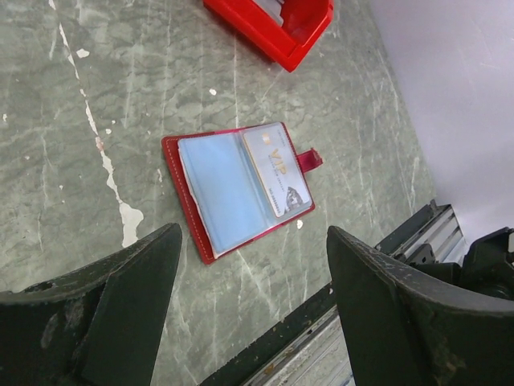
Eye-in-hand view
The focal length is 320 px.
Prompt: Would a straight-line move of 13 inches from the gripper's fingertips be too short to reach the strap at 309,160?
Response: No

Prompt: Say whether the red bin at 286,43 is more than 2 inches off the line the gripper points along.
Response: No

